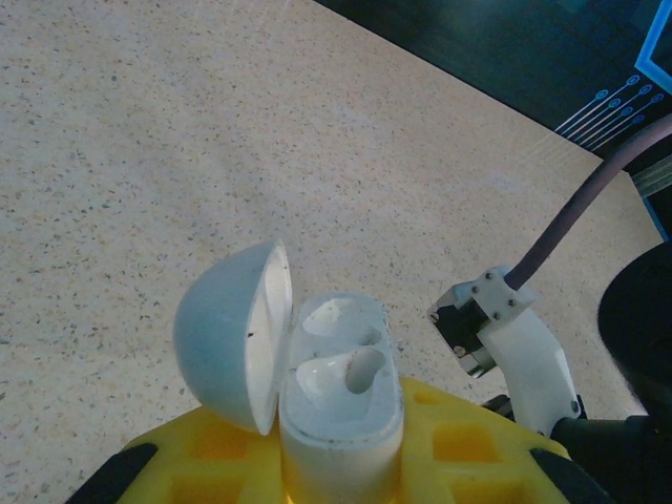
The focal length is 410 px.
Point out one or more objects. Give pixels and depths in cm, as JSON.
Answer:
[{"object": "rounded lid", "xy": [231, 337], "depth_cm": 5.9}, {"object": "small white plastic charging case", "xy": [340, 420], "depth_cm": 6.1}]

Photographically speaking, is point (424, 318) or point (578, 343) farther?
point (578, 343)

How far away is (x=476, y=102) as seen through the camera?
1.957ft

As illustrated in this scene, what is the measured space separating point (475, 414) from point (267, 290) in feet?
0.138

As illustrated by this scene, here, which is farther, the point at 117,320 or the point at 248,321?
the point at 117,320

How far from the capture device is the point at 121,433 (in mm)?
202

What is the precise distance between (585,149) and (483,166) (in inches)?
14.26

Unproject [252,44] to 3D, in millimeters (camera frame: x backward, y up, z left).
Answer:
(-395, 201, 81)

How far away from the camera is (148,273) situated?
24.5 cm

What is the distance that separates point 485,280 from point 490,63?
508 mm

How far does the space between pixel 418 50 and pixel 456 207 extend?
0.857ft

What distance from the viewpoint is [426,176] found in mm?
441

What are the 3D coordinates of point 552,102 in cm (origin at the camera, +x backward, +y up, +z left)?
(-65.5, 24.1, -35.1)

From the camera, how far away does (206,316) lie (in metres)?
0.062

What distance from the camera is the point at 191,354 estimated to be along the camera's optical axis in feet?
0.199

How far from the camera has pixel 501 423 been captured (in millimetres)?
67

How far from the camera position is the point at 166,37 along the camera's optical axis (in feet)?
1.120

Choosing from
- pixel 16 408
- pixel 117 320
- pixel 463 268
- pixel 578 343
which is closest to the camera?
pixel 16 408
